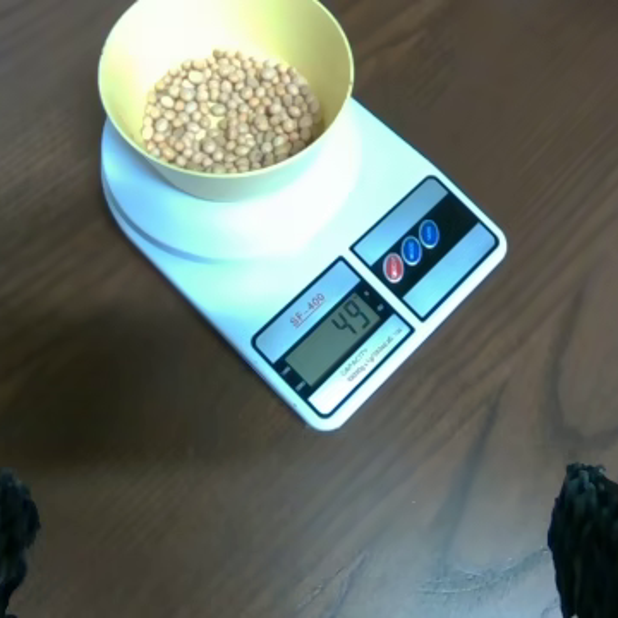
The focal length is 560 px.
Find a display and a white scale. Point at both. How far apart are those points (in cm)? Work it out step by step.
Display: pixel (352, 320), depth: about 28.8 cm
White scale: pixel (325, 268), depth: about 29.3 cm
Offset across the image: about 3.0 cm
Depth offset = 29.3 - 28.8 = 0.5 cm
Distance = sqrt(offset across the image^2 + depth offset^2) = sqrt(3.0^2 + 0.5^2) = 3.0 cm
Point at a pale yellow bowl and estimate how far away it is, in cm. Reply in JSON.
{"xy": [169, 31], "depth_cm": 28.8}
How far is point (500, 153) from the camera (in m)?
0.344
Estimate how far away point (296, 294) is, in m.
0.288
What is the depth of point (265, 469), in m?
0.279
